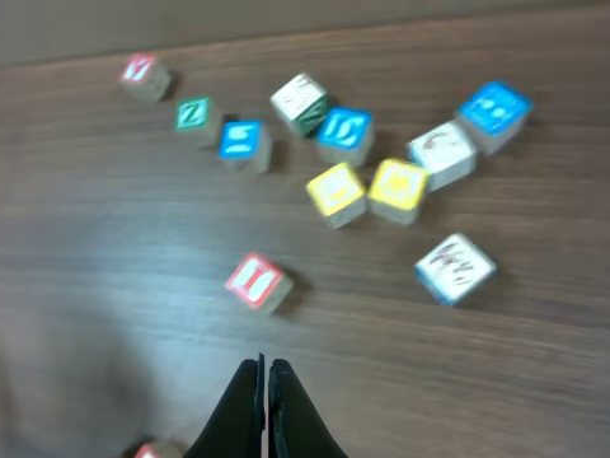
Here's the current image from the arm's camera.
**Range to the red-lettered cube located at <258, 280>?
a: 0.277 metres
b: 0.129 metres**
a

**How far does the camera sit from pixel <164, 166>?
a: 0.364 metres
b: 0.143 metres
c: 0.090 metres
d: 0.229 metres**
a

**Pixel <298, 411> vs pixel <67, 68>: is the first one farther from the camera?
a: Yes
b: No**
b

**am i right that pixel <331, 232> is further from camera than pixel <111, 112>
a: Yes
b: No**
b

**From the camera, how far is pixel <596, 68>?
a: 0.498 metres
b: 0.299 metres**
b

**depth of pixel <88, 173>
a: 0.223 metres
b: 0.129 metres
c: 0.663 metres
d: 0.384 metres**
d

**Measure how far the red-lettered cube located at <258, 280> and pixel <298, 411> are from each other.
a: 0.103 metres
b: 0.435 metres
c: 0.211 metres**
c

